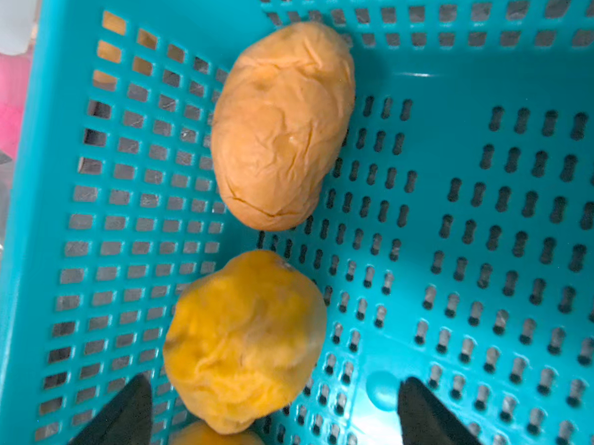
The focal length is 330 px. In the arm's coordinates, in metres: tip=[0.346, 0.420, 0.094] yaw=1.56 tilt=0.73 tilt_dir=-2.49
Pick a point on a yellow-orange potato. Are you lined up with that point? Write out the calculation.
Yellow-orange potato: pixel (243, 340)
Going straight down, the gripper lands at: (356, 328)
Error right in the picture ~ -0.029 m
Error up in the picture ~ 0.004 m
Picture right, in the arm's axes = (cos(yaw), sin(yaw)) = (cos(1.56), sin(1.56)) = (0.011, 1.000)
Picture up, in the arm's axes = (-sin(yaw), cos(yaw)) = (-1.000, 0.011)
Move = error right * picture right + error up * picture up = -0.029 * (0.011, 1.000) + 0.004 * (-1.000, 0.011) = (-0.004, -0.029) m
New position = tip + move = (0.346, 0.420) + (-0.004, -0.029) = (0.342, 0.391) m
Length of the move = sqrt((-0.004)**2 + (-0.029)**2) = 0.029 m
Lined up (within 0.02 m)? 0.029 >= 0.02, so no
